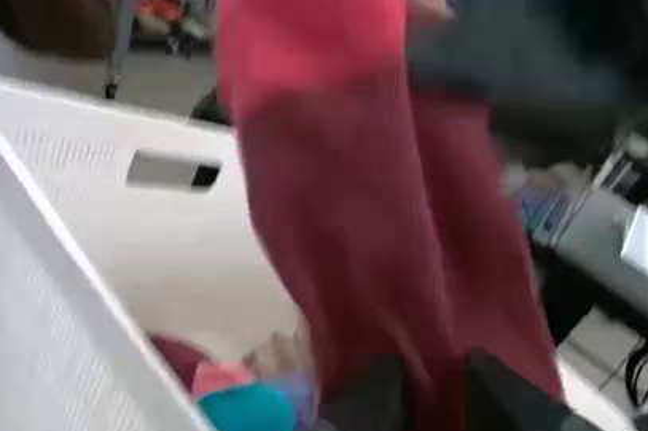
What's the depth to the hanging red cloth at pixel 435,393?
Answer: 3.9 in
